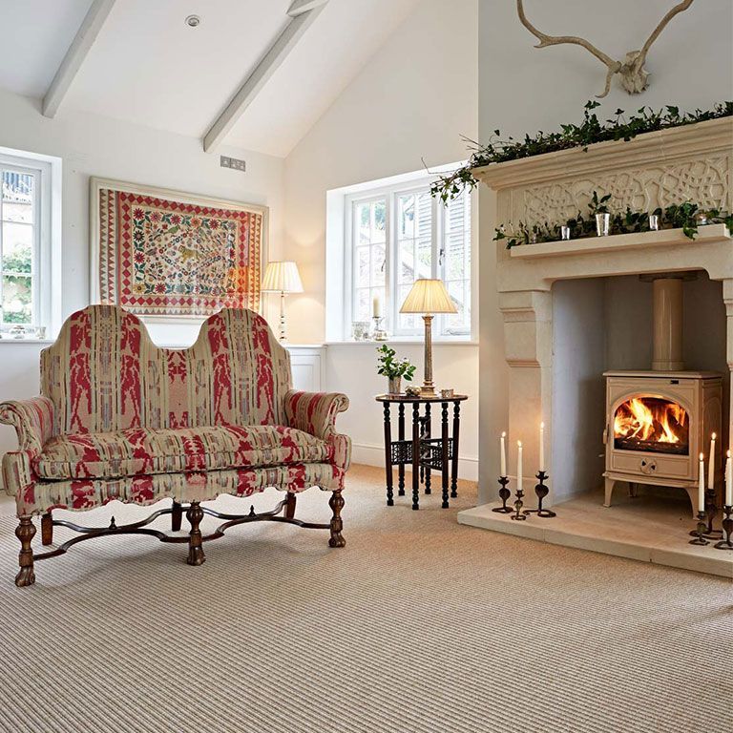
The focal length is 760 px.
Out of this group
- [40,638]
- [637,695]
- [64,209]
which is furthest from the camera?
[64,209]

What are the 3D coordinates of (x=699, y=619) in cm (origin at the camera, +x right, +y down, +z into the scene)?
(108, 82, 247)

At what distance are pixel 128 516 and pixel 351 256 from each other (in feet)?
10.1

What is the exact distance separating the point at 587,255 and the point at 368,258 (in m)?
2.78

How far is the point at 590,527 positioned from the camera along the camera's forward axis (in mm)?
3469

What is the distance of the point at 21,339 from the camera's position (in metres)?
4.89

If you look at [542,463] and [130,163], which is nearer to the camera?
[542,463]

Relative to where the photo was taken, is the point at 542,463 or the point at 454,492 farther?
the point at 454,492

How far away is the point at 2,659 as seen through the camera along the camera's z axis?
2.17 meters

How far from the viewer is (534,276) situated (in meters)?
3.79

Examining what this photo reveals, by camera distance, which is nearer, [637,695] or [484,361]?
[637,695]

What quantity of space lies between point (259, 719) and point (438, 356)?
3.71 meters

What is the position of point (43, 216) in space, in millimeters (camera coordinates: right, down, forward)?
(-2236, -1040, 5273)

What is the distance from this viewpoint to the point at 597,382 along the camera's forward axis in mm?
4316

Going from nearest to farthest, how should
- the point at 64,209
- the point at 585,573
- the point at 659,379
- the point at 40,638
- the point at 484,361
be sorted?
the point at 40,638 < the point at 585,573 < the point at 659,379 < the point at 484,361 < the point at 64,209

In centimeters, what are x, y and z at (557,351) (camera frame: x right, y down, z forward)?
(101, -8, 400)

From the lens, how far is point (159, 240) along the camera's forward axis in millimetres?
5684

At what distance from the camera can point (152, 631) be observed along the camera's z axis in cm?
238

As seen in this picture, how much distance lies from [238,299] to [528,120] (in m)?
2.92

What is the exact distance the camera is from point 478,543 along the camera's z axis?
3453mm

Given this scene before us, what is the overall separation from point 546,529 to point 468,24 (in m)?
3.40

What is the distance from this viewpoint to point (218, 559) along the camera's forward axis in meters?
3.21

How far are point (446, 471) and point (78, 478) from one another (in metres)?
2.15
